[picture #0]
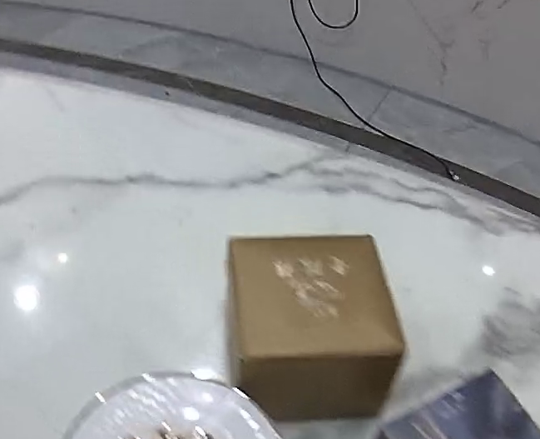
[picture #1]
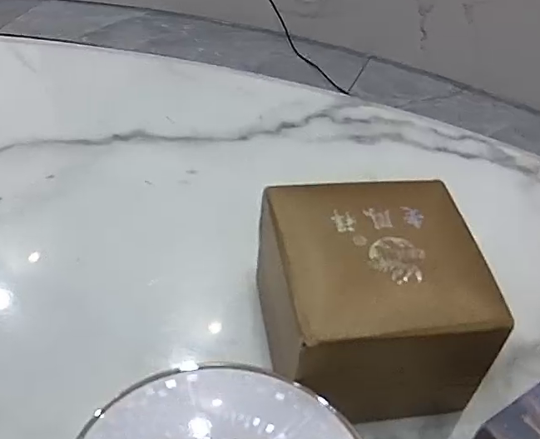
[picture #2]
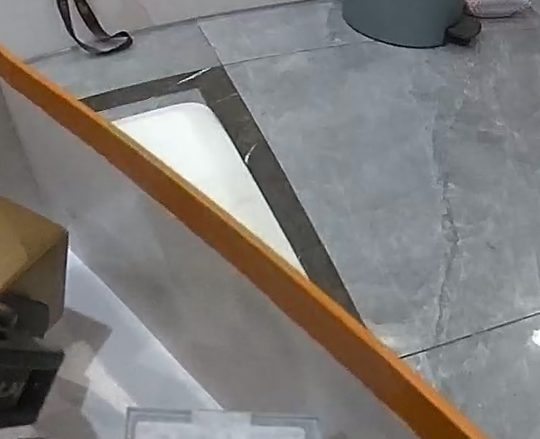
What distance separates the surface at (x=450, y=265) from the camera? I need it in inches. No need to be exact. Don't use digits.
thirty-two inches
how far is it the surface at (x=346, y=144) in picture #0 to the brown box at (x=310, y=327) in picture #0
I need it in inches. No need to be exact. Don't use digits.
thirty-five inches
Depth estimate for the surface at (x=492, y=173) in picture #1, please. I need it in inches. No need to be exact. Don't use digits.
eleven inches
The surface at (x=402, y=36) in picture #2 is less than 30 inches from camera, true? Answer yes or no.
no
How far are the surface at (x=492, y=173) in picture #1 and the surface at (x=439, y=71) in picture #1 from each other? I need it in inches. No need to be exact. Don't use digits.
thirty-eight inches
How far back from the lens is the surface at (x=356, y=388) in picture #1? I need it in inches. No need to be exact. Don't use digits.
six inches
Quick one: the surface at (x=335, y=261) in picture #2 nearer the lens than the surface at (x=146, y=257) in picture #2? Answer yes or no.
no
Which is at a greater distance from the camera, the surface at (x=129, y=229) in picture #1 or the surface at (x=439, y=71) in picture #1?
the surface at (x=439, y=71) in picture #1
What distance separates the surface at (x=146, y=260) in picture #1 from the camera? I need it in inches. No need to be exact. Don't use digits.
eight inches
